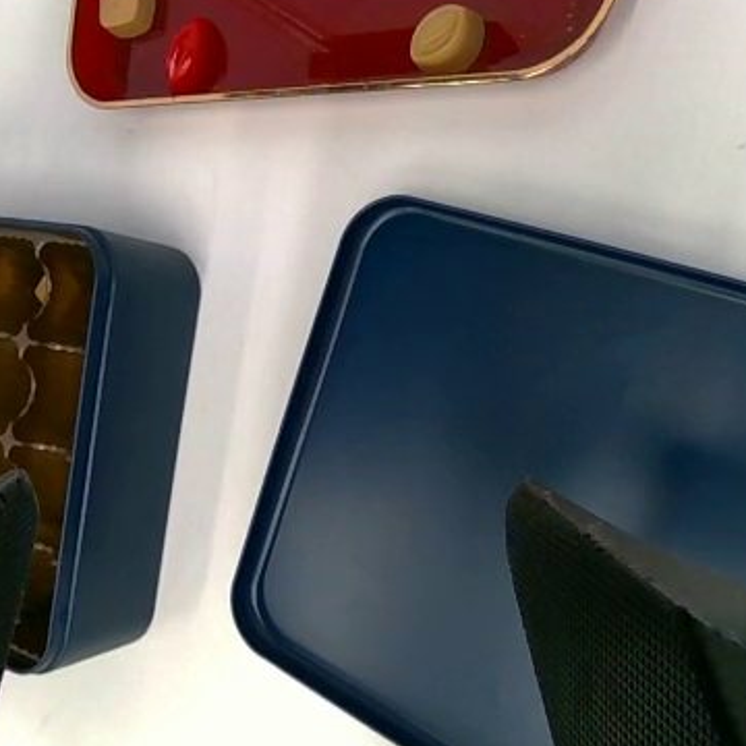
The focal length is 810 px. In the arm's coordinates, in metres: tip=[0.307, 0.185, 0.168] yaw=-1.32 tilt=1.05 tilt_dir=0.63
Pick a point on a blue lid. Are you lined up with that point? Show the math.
Blue lid: pixel (728, 419)
Spot straight below the gripper: (518, 476)
Gap right in the picture ≈ 0.065 m
Gap up in the picture ≈ 0.019 m
Picture right, in the arm's axes = (cos(yaw), sin(yaw)) = (cos(-1.32), sin(-1.32)) = (0.248, -0.969)
Picture up, in the arm's axes = (-sin(yaw), cos(yaw)) = (0.969, 0.248)
Move = gap right × picture right + gap up × picture up = 0.065 × (0.248, -0.969) + 0.019 × (0.969, 0.248) = (0.035, -0.058) m
Goal = tip + move = (0.307, 0.185) + (0.035, -0.058) = (0.342, 0.127) m
Length of the move = √(0.035² + (-0.058)²) = 0.068 m
Lined up (within 0.02 m)? 0.068 ≥ 0.02, so no
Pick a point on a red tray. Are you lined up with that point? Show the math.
Red tray: pixel (313, 11)
Spot straight below the gripper: (518, 476)
Gap right in the picture ≈ -0.075 m
Gap up in the picture ≈ 0.182 m
Picture right, in the arm's axes = (cos(yaw), sin(yaw)) = (cos(-1.32), sin(-1.32)) = (0.248, -0.969)
Picture up, in the arm's axes = (-sin(yaw), cos(yaw)) = (0.969, 0.248)
Move = gap right × picture right + gap up × picture up = -0.075 × (0.248, -0.969) + 0.182 × (0.969, 0.248) = (0.158, 0.118) m
Goal = tip + move = (0.307, 0.185) + (0.158, 0.118) = (0.465, 0.303) m
Length of the move = √(0.158² + 0.118²) = 0.197 m
Lined up (within 0.02 m)? 0.197 ≥ 0.02, so no
